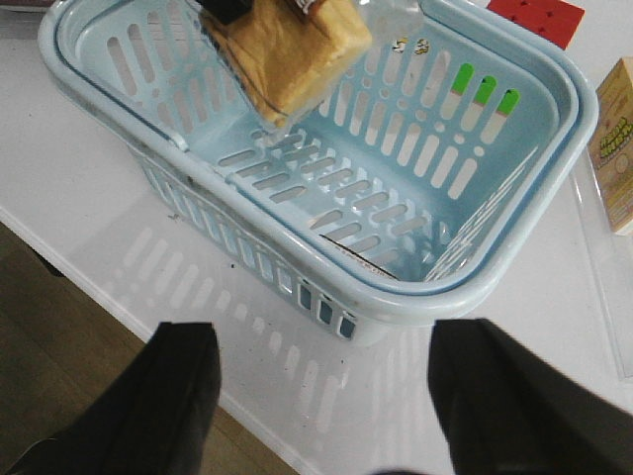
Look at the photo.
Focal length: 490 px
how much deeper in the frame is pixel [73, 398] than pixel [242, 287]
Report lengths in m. 0.67 metres
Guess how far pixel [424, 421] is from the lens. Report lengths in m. 0.38 metres
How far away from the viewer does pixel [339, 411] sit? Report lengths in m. 0.38 metres
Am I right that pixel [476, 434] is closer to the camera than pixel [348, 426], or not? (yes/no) Yes
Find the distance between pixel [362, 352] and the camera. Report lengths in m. 0.41 metres
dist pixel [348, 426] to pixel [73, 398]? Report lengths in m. 0.94 metres
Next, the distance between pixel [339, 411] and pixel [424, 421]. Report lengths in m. 0.07 metres
